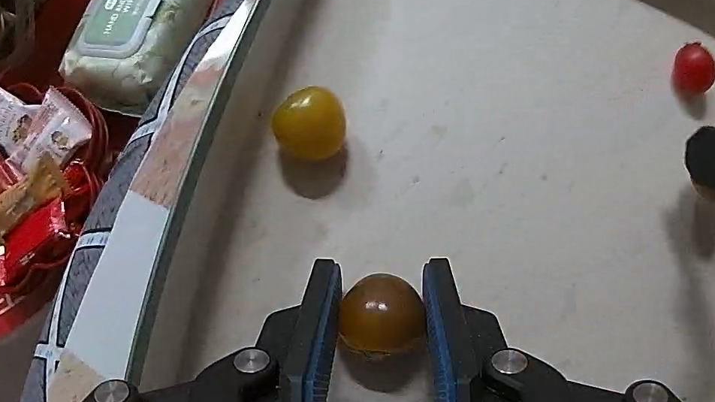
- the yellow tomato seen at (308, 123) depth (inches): 5.1
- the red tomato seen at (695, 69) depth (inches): 6.0
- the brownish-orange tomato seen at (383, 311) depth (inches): 4.3
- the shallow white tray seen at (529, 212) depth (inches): 5.6
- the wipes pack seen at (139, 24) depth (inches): 12.4
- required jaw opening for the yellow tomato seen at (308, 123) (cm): 2.2
